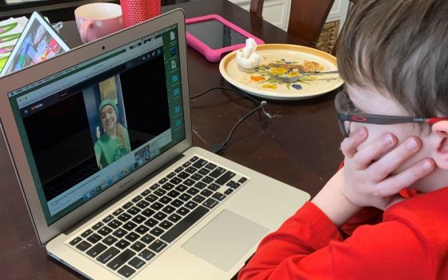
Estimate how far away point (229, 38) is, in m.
1.524
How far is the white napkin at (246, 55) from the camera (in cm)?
132.8
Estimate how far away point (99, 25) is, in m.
1.307
